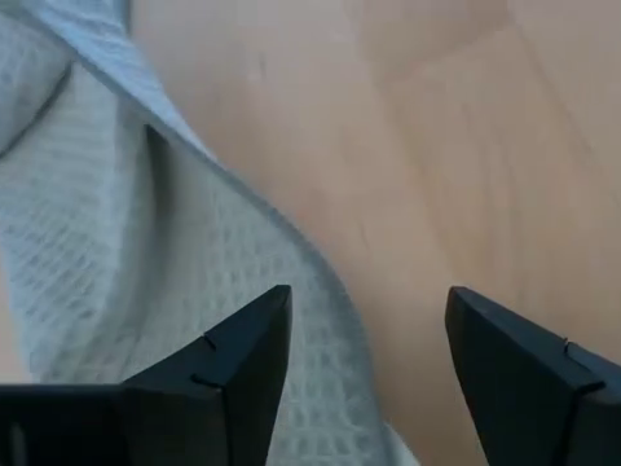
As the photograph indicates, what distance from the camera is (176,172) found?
0.515 feet

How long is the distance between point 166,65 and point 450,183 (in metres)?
0.133

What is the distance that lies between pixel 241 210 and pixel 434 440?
92 mm

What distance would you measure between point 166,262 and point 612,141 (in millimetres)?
144

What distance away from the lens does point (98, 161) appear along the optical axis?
0.164m

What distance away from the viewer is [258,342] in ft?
0.243

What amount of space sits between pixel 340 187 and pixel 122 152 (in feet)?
0.276

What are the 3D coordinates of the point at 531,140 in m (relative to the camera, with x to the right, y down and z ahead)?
(0.063, -0.027, 0.116)

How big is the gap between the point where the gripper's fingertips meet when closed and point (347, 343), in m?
0.016

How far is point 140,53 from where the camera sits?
0.624ft

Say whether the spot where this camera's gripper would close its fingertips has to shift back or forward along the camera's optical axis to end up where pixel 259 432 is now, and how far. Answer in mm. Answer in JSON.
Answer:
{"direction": "back", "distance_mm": 33}

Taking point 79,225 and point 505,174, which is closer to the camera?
point 505,174

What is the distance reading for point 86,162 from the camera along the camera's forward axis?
0.552ft

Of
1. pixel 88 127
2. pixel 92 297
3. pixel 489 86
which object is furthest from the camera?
pixel 88 127

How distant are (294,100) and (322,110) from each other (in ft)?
0.042

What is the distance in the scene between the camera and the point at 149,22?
0.196 m

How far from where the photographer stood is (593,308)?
0.327 feet

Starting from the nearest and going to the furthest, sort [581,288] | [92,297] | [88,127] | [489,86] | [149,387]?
[149,387] → [581,288] → [489,86] → [92,297] → [88,127]

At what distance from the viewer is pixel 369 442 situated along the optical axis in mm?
109

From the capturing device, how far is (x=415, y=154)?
0.129m

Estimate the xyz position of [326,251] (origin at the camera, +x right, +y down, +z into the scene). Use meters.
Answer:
(0.005, 0.006, 0.132)

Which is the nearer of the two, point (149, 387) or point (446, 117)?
point (149, 387)

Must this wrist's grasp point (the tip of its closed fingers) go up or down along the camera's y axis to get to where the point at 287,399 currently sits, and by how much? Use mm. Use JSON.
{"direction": "down", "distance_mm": 28}

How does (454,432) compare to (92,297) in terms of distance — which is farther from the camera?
(92,297)

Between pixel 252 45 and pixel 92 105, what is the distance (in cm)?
6.9

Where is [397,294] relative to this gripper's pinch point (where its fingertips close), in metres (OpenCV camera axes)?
(0.009, -0.002, 0.011)

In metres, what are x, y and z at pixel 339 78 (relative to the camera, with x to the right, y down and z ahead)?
(0.010, -0.054, 0.148)
